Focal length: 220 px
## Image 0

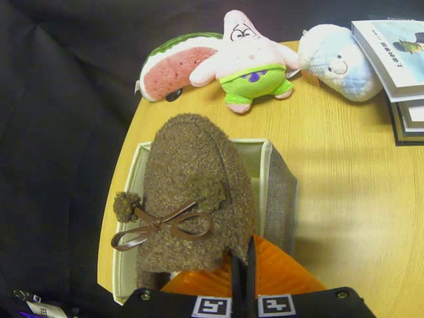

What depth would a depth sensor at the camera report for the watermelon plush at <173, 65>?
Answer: 46.6 cm
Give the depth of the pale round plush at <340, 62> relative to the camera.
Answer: 27.6 cm
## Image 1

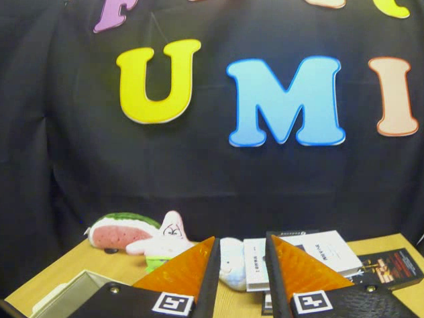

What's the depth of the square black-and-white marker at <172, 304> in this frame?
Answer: 6.5 cm
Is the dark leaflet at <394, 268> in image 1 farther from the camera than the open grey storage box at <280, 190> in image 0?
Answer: Yes
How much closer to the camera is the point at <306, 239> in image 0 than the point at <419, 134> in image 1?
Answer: 20.3 cm
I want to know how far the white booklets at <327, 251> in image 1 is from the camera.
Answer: 39.3 cm
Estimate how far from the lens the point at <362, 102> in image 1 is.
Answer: 54.4 cm
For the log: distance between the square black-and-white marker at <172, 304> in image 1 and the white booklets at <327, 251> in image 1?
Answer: 45.3 cm
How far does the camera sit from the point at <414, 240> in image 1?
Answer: 54.5 cm
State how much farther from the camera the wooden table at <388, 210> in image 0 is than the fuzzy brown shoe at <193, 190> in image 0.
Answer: 11.3 cm
